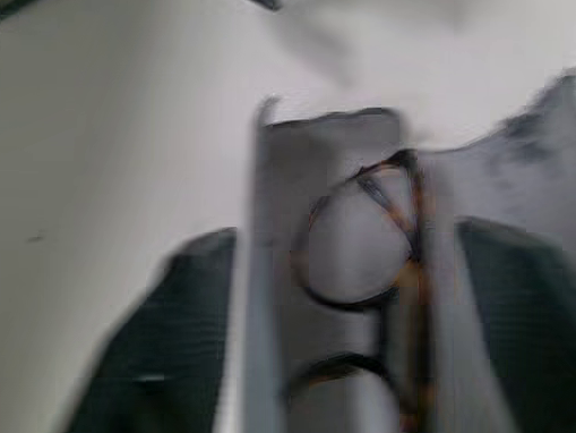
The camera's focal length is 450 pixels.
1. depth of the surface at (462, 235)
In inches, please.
4.0 inches
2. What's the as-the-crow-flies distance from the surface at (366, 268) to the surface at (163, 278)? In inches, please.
3.5 inches
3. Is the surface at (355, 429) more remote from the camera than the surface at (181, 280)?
Yes
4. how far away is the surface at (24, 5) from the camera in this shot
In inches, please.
9.6 inches
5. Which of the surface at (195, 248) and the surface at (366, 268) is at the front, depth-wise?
The surface at (195, 248)
